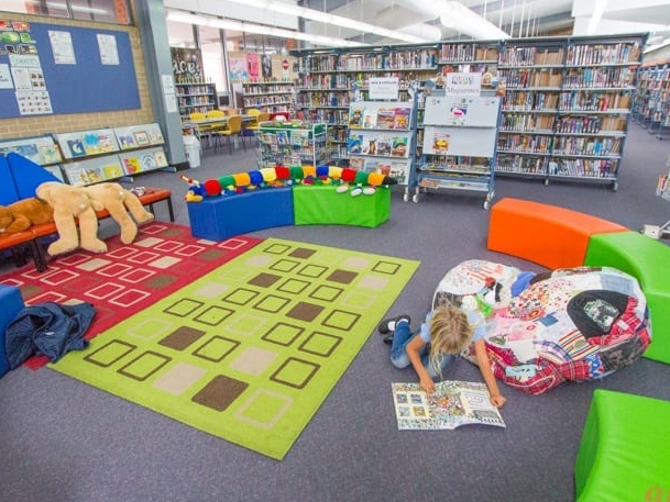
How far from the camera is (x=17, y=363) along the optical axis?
286cm

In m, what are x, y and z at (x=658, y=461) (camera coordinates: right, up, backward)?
(1.16, -0.76, -1.54)

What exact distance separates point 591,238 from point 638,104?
729 inches

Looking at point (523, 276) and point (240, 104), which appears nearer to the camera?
point (523, 276)

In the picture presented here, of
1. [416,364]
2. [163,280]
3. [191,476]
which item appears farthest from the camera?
[163,280]

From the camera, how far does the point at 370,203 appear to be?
5.28 meters

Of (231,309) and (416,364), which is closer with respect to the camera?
(416,364)

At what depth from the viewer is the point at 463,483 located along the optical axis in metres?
2.04

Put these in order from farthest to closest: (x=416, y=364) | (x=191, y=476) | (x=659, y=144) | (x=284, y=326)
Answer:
(x=659, y=144), (x=284, y=326), (x=416, y=364), (x=191, y=476)

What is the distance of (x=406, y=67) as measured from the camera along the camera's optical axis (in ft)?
26.4

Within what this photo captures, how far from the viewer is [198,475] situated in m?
2.09

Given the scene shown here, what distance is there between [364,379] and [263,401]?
65 centimetres

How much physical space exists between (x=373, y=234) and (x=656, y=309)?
3.02 meters

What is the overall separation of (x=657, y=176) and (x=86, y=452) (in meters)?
9.68

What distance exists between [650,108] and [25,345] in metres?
19.0

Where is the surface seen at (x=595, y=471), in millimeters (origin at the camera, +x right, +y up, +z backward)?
(936, -796, -1547)

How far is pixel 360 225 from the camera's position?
5.47 metres

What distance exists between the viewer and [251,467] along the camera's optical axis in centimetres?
213

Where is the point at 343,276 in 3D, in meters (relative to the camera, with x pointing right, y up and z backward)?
(0.08, -0.24, -4.13)

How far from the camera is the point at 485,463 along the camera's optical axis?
7.06ft

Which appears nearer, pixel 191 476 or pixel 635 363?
pixel 191 476

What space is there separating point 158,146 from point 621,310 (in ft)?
27.8

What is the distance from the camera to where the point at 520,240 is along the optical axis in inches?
174
